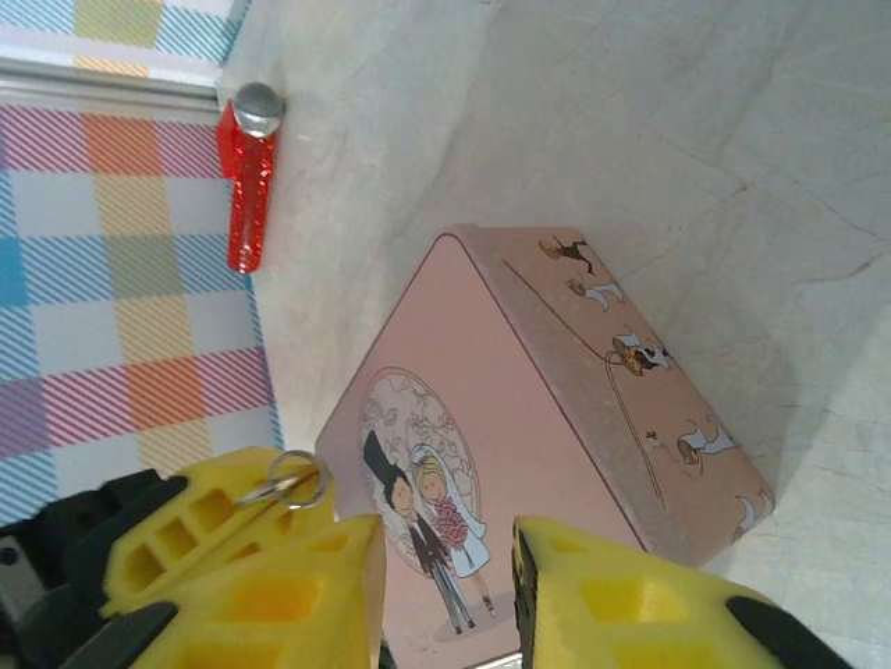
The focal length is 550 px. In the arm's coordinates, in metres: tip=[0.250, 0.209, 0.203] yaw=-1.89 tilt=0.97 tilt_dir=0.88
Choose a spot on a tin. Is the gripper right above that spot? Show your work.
Tin: at (543, 392)
Spot straight below the gripper: (856, 380)
Error right in the image ≈ -0.077 m
Error up in the image ≈ -0.006 m
Image right, in the arm's axes = (cos(yaw), sin(yaw)) = (cos(-1.89), sin(-1.89)) = (-0.314, -0.949)
Image up, in the arm's axes = (-sin(yaw), cos(yaw)) = (0.949, -0.314)
Move = error right × image right + error up × image up = -0.077 × (-0.314, -0.949) + (-0.006) × (0.949, -0.314) = (0.018, 0.075) m
New position = tip + move = (0.250, 0.209) + (0.018, 0.075) = (0.268, 0.284) m
Length of the move = √(0.018² + 0.075²) = 0.077 m
Lined up (within 0.02 m)? 0.077 ≥ 0.02, so no
